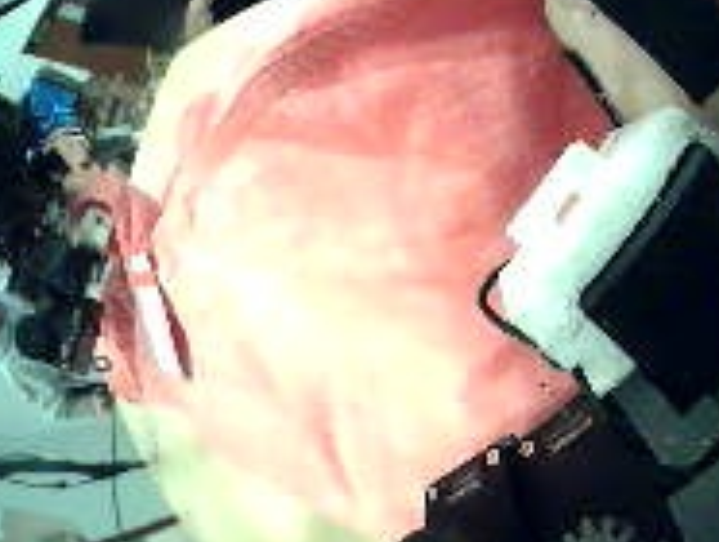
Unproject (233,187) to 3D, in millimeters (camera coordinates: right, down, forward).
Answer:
(-93, -60, 203)

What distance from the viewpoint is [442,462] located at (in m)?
0.112

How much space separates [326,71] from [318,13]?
0.232 feet

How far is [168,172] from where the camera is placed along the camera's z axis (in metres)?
0.322

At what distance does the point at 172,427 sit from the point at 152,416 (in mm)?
88

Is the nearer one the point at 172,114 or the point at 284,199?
the point at 284,199

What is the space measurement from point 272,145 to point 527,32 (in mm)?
165

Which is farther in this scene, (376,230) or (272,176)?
(272,176)

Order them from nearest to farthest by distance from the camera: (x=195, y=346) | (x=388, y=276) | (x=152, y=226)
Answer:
(x=388, y=276) → (x=195, y=346) → (x=152, y=226)

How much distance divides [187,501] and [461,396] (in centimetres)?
42.8

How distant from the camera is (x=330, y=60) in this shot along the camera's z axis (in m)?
0.167

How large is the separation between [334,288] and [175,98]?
0.432 meters

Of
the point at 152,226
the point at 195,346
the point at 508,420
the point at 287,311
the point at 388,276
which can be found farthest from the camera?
the point at 152,226

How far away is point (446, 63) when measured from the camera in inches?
4.84

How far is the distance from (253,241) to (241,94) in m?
0.147

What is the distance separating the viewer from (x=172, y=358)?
229 millimetres

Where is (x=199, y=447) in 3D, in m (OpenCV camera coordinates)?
(-0.170, 0.179, 0.254)

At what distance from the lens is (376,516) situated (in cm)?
12.8

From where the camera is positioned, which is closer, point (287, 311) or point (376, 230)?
point (376, 230)

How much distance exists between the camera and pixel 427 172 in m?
0.126

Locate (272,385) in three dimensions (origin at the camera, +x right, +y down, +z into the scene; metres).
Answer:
(-0.054, 0.069, 0.169)

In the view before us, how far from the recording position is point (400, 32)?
0.456 feet

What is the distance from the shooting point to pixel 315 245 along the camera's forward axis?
15.8 cm
